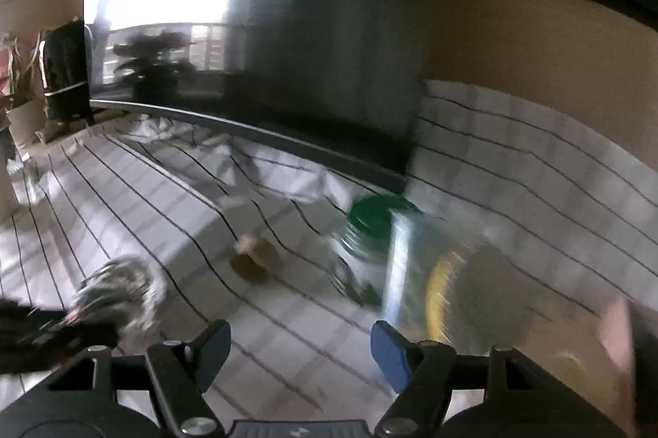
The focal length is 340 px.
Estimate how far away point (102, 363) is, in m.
0.074
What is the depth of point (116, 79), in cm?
51.5
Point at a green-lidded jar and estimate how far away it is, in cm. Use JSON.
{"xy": [362, 244], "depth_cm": 25.5}
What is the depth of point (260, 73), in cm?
31.6
